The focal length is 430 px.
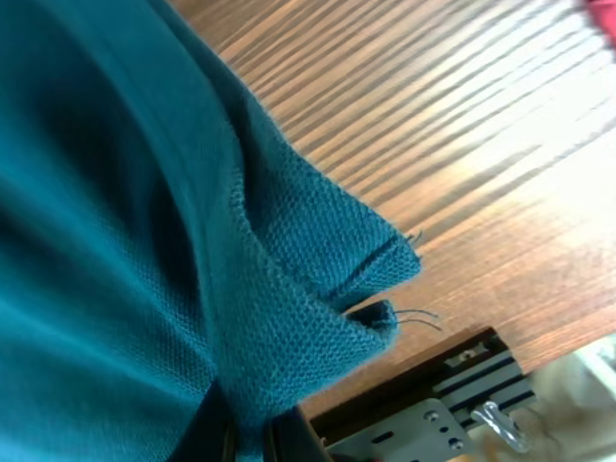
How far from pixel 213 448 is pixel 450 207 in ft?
0.667

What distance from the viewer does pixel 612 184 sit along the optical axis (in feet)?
0.812

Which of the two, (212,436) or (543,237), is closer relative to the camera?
(212,436)

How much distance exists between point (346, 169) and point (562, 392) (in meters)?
1.437

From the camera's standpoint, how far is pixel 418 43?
19.3cm

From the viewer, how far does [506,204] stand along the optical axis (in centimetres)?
24.3

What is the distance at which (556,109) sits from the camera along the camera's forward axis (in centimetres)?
22.0

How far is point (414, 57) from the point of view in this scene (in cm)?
19.5

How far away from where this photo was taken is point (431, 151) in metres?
0.219

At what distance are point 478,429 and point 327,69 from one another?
0.256 meters

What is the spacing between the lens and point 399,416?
0.901ft

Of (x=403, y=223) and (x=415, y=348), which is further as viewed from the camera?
(x=415, y=348)

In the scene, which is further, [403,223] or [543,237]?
[543,237]

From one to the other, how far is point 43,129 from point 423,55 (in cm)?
16.5

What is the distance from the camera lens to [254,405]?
0.075 metres

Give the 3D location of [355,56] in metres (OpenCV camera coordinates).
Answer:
(0.020, -0.076, 0.191)

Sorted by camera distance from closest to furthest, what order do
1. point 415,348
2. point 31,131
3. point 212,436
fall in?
point 212,436 → point 31,131 → point 415,348

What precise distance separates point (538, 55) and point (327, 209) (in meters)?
0.165

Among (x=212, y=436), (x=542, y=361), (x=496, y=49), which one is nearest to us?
(x=212, y=436)

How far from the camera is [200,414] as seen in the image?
0.069m

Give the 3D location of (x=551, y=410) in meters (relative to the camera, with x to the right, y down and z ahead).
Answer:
(0.707, 0.527, 1.346)

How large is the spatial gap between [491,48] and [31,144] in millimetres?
201

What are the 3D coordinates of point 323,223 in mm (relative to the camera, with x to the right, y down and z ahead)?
(3, -2, 95)
